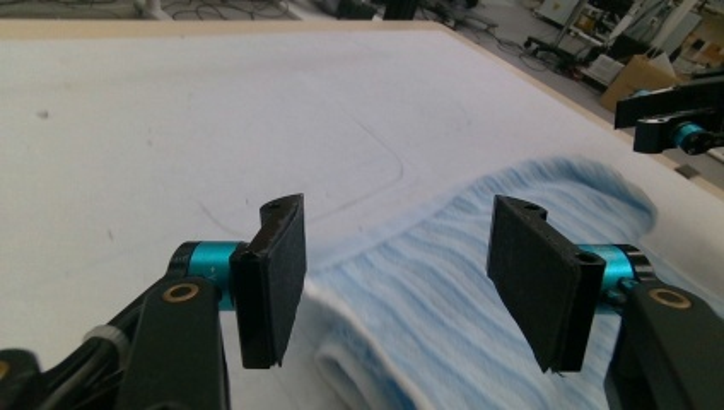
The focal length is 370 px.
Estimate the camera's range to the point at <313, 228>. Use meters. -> 0.207
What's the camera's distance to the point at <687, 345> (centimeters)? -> 5.4
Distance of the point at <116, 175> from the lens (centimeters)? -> 19.4
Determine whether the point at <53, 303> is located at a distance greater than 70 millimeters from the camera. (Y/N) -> Y.
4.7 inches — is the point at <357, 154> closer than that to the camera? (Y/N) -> N.
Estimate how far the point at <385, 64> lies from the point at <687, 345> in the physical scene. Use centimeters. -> 39.6
